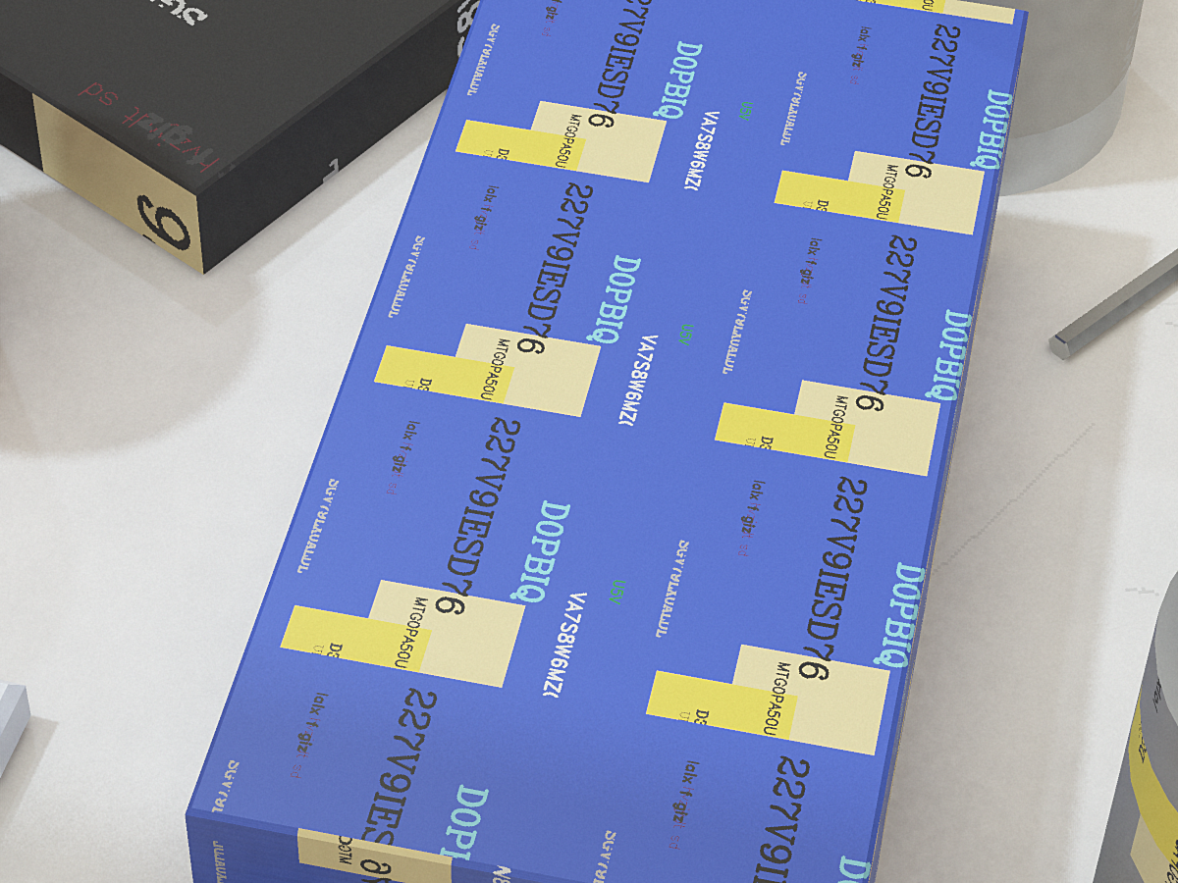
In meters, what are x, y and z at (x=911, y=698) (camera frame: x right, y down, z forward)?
(0.054, 0.043, 0.532)

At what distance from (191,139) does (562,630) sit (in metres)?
0.164

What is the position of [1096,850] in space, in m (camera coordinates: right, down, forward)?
(0.081, 0.065, 0.513)

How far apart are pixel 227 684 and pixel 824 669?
0.118 m

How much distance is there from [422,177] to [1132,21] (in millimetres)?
154

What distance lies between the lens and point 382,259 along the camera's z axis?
59.9 cm

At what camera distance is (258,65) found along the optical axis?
1.974 ft

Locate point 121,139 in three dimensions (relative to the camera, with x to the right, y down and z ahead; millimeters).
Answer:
(-86, -55, 587)

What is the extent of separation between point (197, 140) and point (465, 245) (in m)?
0.091

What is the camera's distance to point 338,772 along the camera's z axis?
1.465ft

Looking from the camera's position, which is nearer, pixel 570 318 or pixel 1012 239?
pixel 570 318

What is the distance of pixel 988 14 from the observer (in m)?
0.558

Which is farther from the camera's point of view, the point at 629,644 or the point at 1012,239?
the point at 1012,239

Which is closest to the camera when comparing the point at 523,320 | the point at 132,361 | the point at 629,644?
the point at 629,644

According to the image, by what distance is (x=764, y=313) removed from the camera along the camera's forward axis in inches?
20.01

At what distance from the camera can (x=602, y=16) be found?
0.556 m

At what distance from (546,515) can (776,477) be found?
0.036 meters

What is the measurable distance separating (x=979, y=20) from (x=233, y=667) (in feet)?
0.559

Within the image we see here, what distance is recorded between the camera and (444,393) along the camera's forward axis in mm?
495

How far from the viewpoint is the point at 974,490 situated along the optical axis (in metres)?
0.563

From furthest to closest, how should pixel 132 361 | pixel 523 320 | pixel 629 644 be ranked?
pixel 132 361, pixel 523 320, pixel 629 644

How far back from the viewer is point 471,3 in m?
0.621
